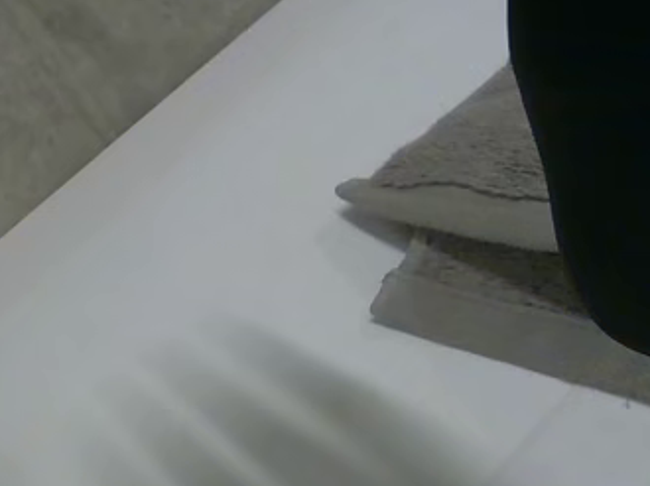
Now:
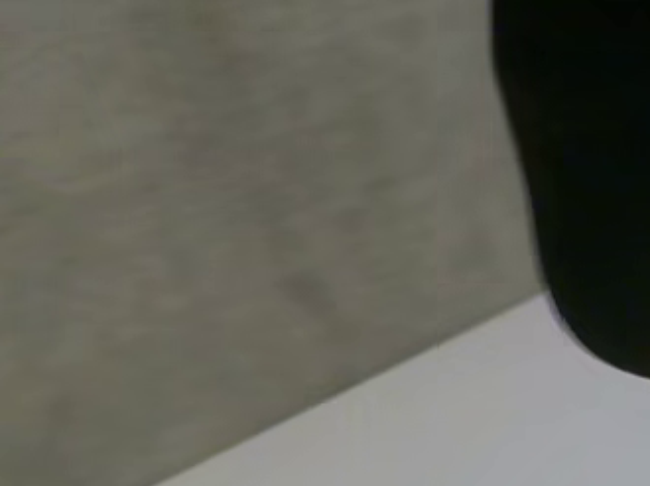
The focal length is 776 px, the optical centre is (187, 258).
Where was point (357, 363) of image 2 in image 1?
[140, 91]
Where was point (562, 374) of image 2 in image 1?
[313, 35]
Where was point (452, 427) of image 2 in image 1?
[217, 115]
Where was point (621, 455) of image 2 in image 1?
[346, 80]
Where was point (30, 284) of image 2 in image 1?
out of view
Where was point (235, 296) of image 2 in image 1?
out of view
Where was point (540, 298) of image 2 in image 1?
out of view
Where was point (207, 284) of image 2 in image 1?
out of view
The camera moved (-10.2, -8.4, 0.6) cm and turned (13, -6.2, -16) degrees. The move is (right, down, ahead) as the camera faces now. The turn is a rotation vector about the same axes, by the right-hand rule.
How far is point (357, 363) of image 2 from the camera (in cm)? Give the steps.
In image 1: (140, 91)
Lens distortion: small
Without the rotation = (140, 91) rotated by (-13, 6.2, 16) degrees = (246, 273)
Shift in x = 246 - 357 = -111 px
Pixels from centre = 246 - 187 = 59 px
Depth = (focal length × move right - pixels from centre × move ahead) / shift = (776 × (-10.2) - 59 × 0.6) / (-111) = (-7915.2 - 35.4) / (-111) = -7950.6 / (-111) = 71.6 cm
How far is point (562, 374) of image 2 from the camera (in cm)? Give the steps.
In image 1: (313, 35)
Lens distortion: small
Without the rotation = (313, 35) rotated by (-13, 6.2, 16) degrees = (427, 266)
Shift in x = 427 - 562 = -135 px
Pixels from centre = 427 - 187 = 240 px
Depth = (focal length × move right - pixels from centre × move ahead) / shift = (776 × (-10.2) - 240 × 0.6) / (-135) = (-7915.2 - 144) / (-135) = -8059.2 / (-135) = 59.7 cm
